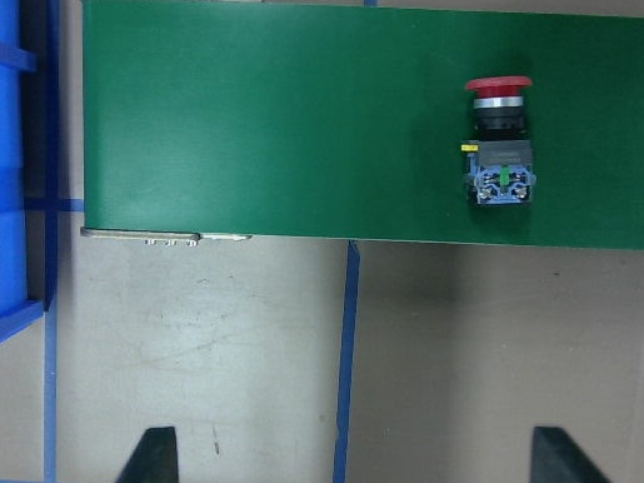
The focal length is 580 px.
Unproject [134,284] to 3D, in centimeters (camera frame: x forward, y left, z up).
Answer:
(46.2, 15.0, -3.4)

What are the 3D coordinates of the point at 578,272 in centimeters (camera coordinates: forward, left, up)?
(46.3, -20.3, -2.4)

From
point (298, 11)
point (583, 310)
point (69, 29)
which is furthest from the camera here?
point (583, 310)

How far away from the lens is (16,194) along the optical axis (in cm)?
43.7

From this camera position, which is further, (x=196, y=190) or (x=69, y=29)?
(x=69, y=29)

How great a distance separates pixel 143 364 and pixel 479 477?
292 millimetres

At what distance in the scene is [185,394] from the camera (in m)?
0.47

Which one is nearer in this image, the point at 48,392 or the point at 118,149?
the point at 118,149

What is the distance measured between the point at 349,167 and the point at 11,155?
0.25 m

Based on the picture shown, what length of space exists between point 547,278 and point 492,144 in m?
0.16

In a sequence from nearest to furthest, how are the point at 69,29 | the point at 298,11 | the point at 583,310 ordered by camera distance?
the point at 298,11 → the point at 69,29 → the point at 583,310

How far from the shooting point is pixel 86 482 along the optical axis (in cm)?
48.5

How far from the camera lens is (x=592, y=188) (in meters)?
0.39

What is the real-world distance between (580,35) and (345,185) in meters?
0.18

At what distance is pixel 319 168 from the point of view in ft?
1.26

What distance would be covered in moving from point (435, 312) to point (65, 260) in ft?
0.98

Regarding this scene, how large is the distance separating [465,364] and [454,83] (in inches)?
8.91

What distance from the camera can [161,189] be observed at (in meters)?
0.38

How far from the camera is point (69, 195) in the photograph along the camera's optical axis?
17.79 inches

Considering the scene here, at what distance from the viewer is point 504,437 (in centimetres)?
48.1

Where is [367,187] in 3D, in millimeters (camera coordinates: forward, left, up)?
(385, -30, 36)

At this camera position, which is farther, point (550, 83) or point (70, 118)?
point (70, 118)

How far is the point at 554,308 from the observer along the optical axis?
0.47 m
